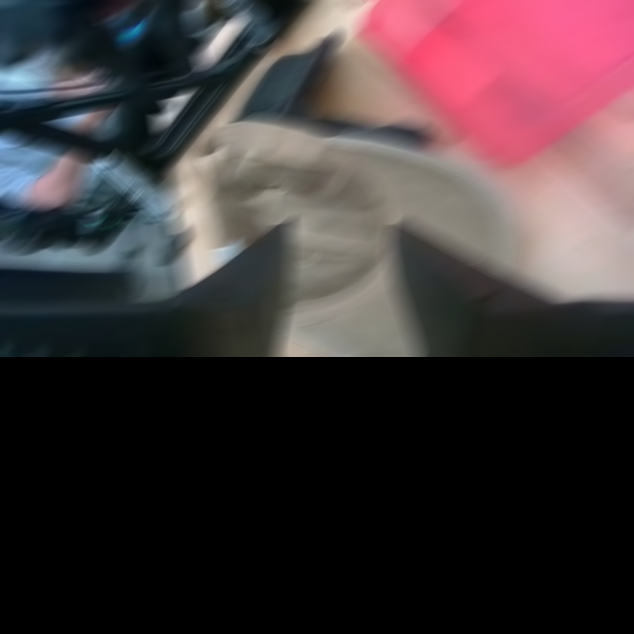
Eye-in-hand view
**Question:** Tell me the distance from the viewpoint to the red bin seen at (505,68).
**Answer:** 27.2 centimetres

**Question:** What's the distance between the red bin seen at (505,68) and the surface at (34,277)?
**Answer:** 252.0 centimetres

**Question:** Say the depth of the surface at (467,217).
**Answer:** 21.3 centimetres

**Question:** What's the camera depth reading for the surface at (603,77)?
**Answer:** 22.8 centimetres

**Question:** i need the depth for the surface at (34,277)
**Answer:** 188.2 centimetres

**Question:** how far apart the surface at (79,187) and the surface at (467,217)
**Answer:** 129.3 centimetres

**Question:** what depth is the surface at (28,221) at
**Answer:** 58.4 centimetres

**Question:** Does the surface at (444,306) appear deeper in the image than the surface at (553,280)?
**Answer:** No

